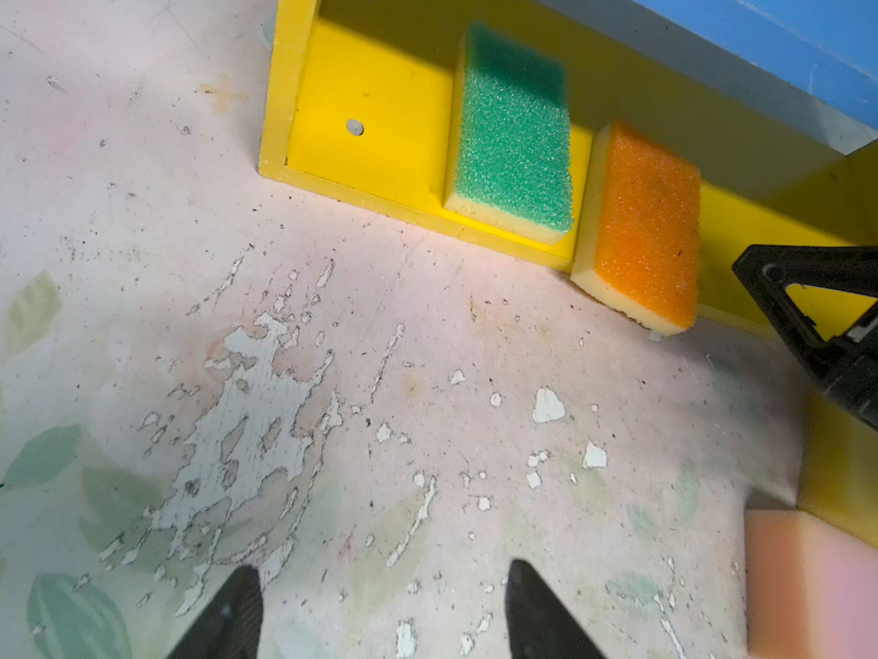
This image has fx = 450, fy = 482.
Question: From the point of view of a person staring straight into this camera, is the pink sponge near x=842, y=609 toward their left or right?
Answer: left

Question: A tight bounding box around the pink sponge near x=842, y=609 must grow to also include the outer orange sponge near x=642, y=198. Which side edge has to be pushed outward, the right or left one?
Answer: left

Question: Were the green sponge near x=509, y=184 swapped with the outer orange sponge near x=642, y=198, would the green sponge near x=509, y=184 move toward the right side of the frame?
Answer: yes

